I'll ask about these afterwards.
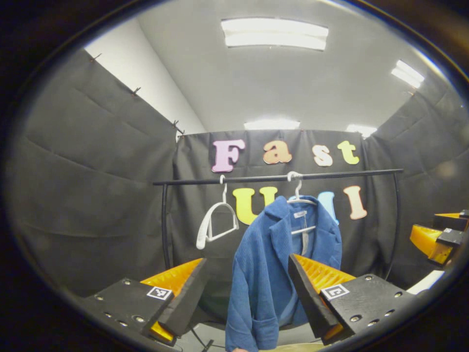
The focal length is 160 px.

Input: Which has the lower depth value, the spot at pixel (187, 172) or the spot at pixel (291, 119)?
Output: the spot at pixel (187, 172)
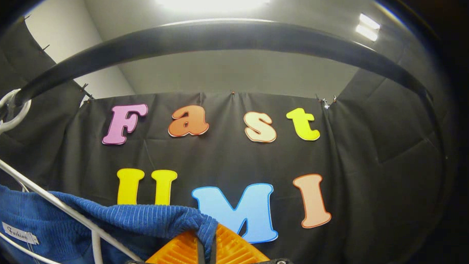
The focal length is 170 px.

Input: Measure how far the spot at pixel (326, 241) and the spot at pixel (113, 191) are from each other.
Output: 3ft
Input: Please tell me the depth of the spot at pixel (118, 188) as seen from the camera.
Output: 2ft
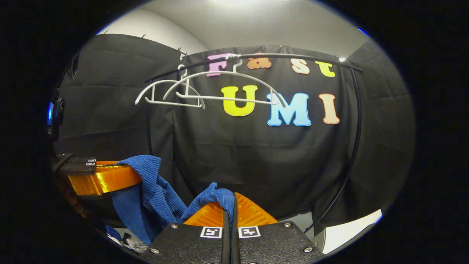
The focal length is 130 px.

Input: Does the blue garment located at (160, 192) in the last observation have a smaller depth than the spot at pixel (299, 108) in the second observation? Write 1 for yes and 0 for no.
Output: 1
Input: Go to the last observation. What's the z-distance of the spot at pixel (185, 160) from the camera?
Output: 3ft
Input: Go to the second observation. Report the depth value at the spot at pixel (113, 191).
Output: 2ft
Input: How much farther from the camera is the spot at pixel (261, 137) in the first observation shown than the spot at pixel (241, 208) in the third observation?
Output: 4ft
